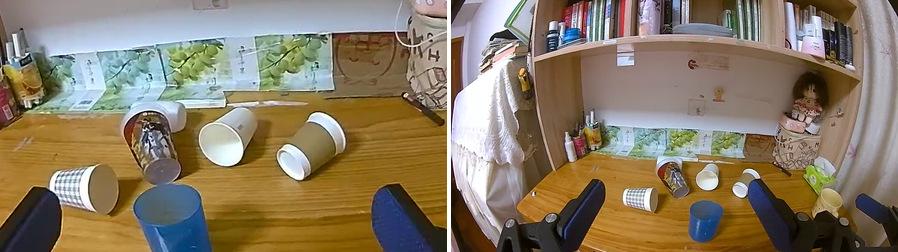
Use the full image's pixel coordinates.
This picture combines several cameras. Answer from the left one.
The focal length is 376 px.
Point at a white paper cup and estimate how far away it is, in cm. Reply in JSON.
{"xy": [228, 135], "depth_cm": 53.3}
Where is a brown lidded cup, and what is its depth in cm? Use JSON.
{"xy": [311, 144], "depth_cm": 48.7}
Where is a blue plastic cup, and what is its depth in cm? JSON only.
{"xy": [174, 229], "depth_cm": 33.8}
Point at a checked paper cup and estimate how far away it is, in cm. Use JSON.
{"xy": [85, 187], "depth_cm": 45.6}
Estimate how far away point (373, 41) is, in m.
0.697
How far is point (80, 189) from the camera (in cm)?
46.0
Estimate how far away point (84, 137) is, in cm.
68.4
